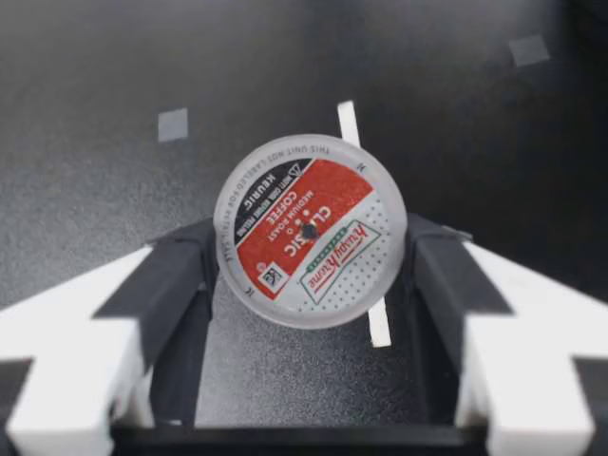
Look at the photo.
What distance is the point at (255, 352) from the camera at in mm?
301 millimetres.
What's the depth of the point at (43, 46) in this frame in mm?
431 millimetres.
Along the viewing direction, how far away is the point at (40, 193) in mm?
373 millimetres.
Guess how far the point at (213, 338) is from the lens. Answer in mm.
309 millimetres.
Give the 3D distance separating the point at (255, 352) and the point at (213, 338). Answer in mm.
24 millimetres.
depth check: the point at (356, 160) beyond the point at (61, 179)?
No.
Report the point-to-point distance between the point at (374, 321) and the point at (40, 193). Answer in mm.
222 millimetres.
Please tell me the depth of the point at (374, 321) as seen from the camera. Answer in mm.
296 millimetres.
